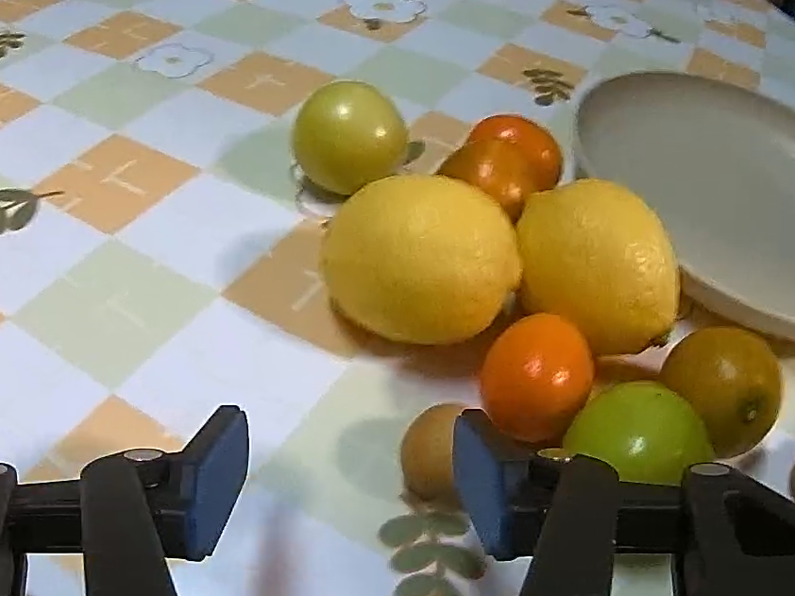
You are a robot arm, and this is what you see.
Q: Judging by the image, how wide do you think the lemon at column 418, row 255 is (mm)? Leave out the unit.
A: 64
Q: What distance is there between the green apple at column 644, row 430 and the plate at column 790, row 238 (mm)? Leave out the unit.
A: 200
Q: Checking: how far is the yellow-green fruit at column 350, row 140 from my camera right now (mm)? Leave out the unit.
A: 279
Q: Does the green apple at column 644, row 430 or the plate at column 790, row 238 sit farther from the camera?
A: plate
